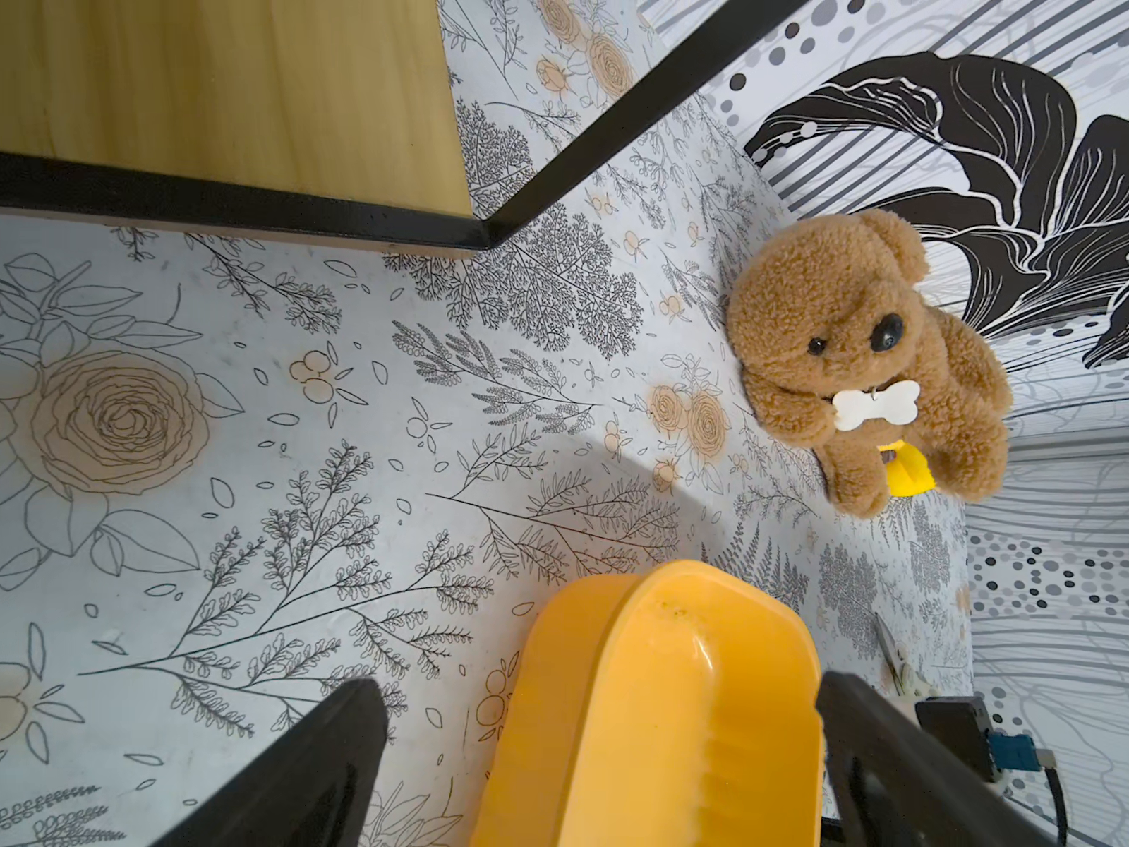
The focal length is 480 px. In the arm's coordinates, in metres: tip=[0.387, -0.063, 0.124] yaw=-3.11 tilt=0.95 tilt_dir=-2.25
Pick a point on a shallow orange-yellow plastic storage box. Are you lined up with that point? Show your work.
Shallow orange-yellow plastic storage box: pixel (661, 745)
Where the gripper would land if lowered straight down: (387, 618)
Error right in the picture ≈ 0.143 m
Error up in the picture ≈ -0.075 m
Picture right, in the arm's axes = (cos(yaw), sin(yaw)) = (cos(-3.11), sin(-3.11)) = (-1.000, -0.032)
Picture up, in the arm's axes = (-sin(yaw), cos(yaw)) = (0.032, -1.000)
Move = error right × picture right + error up × picture up = 0.143 × (-1.000, -0.032) + (-0.075) × (0.032, -1.000) = (-0.145, 0.070) m
Target = tip + move = (0.387, -0.063) + (-0.145, 0.070) = (0.242, 0.007) m
Length of the move = √((-0.145)² + 0.070²) = 0.161 m
Lined up (within 0.02 m)? 0.161 ≥ 0.02, so no
